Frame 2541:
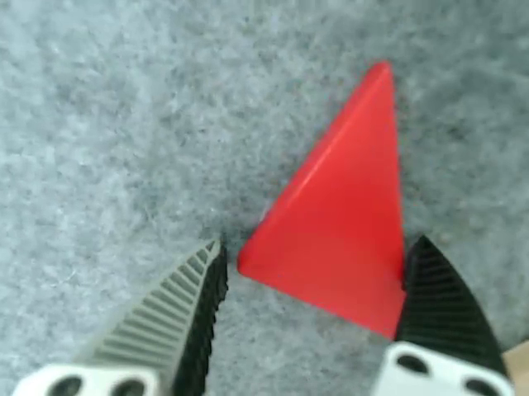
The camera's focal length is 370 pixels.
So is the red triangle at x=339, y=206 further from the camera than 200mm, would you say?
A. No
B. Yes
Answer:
A.
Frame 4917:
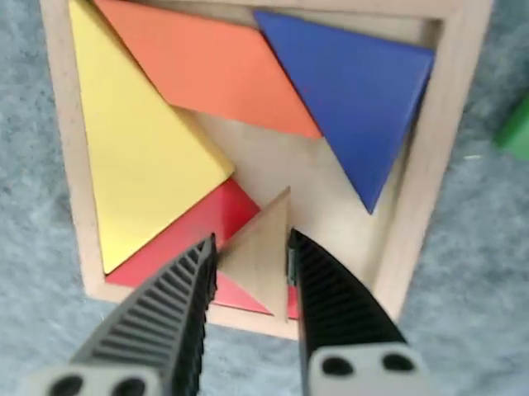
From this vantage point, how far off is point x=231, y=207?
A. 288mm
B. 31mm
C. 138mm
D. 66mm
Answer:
C.
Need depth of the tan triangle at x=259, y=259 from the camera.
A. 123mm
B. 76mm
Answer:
A.
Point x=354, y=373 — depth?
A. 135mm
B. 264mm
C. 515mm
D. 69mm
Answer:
D.
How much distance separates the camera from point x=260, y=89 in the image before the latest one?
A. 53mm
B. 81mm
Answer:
B.
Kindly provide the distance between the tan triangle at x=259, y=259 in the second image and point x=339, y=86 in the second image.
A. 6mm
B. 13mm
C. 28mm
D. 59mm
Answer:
D.
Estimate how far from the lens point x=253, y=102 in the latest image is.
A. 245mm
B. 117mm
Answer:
B.
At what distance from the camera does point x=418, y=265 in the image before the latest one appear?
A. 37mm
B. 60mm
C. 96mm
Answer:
C.
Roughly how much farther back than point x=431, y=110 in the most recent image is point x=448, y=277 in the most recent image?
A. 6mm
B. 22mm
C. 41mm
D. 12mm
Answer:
B.
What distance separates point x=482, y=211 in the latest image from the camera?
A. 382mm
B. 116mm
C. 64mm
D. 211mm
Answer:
B.
